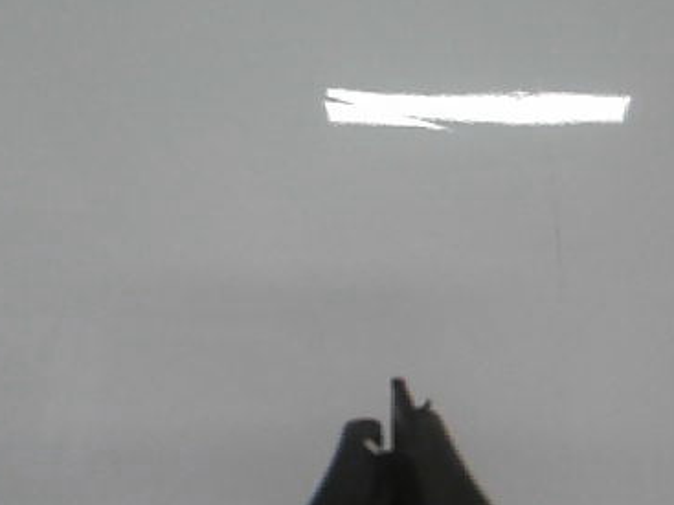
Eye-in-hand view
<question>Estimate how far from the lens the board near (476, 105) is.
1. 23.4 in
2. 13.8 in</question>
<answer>2.</answer>
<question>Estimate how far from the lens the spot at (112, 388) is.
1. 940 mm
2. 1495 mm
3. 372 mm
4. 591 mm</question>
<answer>3.</answer>
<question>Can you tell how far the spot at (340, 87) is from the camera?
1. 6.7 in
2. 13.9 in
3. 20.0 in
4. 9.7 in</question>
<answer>2.</answer>
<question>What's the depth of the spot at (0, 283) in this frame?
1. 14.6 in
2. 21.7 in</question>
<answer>1.</answer>
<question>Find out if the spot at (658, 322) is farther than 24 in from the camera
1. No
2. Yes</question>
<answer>1.</answer>
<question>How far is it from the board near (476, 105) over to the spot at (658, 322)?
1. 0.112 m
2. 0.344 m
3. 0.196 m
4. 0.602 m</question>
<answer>1.</answer>
